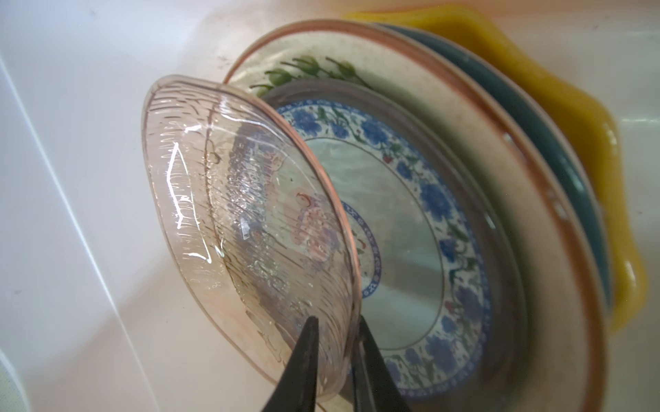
Operator: Horizontal direction for moving the yellow scalloped plate at column 581, row 116 to the blue flowered plate at column 443, row 305? (left/right)
Robot: Left.
Operator: Direction in the image for moving the yellow scalloped plate at column 581, row 116 to the blue flowered plate at column 443, row 305? Answer up or down.
Robot: Down.
